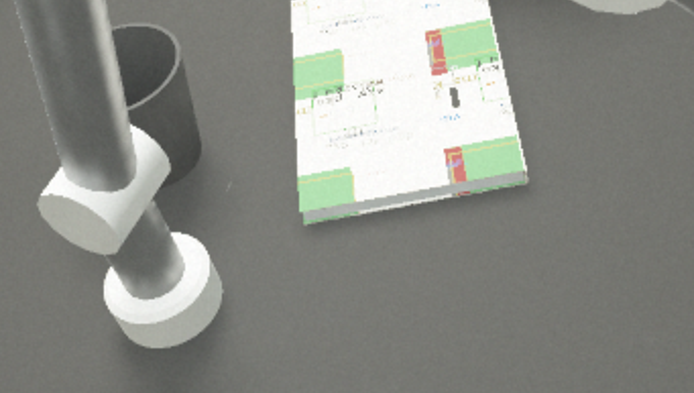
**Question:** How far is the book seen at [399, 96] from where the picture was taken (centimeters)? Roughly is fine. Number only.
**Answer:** 78

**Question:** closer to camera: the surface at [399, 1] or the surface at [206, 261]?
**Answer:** surface at [206, 261]

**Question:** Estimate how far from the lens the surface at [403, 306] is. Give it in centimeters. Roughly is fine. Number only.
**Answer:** 69

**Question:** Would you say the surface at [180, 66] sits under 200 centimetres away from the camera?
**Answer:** yep

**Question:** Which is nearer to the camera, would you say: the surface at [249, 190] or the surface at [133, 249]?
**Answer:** surface at [133, 249]

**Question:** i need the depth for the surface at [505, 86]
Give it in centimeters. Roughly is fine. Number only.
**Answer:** 77

